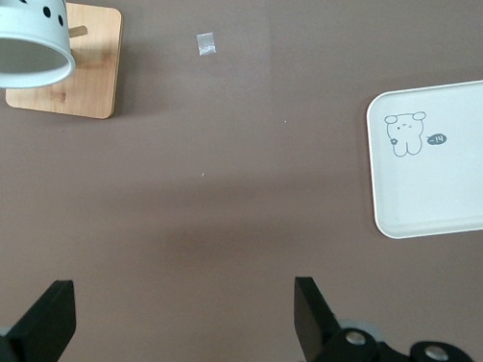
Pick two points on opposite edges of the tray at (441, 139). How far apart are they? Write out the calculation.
Real span ≈ 21.6 cm
Edge pixels: (439, 87), (451, 231)
Span in pixels = sqrt((451 - 439)^2 + (231 - 87)^2) = 144 px
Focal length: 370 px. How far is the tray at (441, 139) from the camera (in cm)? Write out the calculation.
Distance from the camera = focal length * real span / span in pixels = 370 * 21.6 / 144 = 55.5 cm
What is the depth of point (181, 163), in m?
0.559
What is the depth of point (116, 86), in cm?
54.8
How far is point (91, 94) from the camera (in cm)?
54.1
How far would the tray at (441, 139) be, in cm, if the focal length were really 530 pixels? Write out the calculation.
Distance from the camera = focal length * real span / span in pixels = 530 * 21.6 / 144 = 79.5 cm
